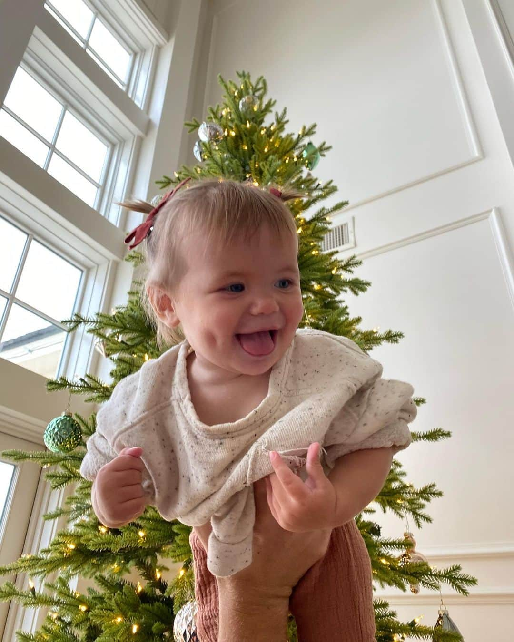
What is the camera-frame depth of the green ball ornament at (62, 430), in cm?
134.7
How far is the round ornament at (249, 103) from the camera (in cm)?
215.6
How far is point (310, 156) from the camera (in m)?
2.172
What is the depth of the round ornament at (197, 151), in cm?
215.0
